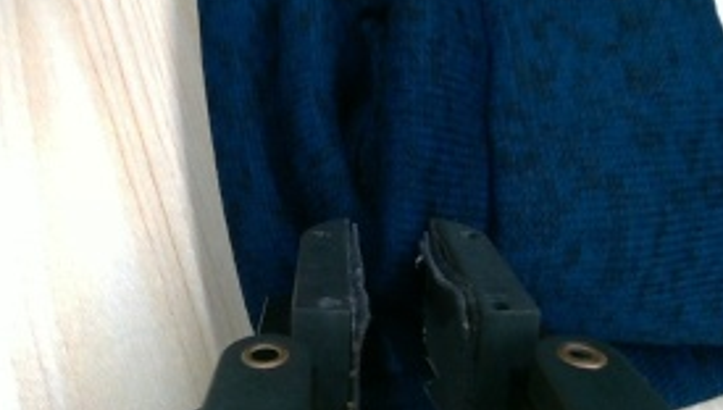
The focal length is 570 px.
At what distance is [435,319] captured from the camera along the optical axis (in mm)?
88

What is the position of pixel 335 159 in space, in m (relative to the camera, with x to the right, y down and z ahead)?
(-0.005, -0.009, 0.111)

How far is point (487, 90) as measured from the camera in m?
0.132

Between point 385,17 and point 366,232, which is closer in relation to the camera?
point 366,232

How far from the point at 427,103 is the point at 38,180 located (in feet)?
0.273

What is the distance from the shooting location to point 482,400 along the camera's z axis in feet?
0.246

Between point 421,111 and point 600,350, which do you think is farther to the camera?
point 421,111

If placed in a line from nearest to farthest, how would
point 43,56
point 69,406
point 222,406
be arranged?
point 222,406 → point 69,406 → point 43,56

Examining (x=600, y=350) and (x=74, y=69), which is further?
(x=74, y=69)

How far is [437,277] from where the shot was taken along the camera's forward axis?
0.087 m

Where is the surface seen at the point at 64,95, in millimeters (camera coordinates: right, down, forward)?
(-68, -25, 128)

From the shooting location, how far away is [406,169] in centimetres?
10.4

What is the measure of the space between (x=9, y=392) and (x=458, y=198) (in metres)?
0.093

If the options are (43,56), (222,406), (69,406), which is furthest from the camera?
(43,56)

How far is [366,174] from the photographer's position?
0.114 metres

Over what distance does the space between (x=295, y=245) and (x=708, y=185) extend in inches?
4.22

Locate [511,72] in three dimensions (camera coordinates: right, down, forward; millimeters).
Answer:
(36, -32, 141)

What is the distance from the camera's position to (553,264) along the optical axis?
0.110 m

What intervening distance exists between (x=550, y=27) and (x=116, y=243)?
121mm

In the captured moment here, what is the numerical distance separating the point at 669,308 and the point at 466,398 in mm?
67

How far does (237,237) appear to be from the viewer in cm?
10.9

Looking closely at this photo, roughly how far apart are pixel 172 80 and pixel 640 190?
0.381 ft

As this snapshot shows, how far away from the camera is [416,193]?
10.4cm
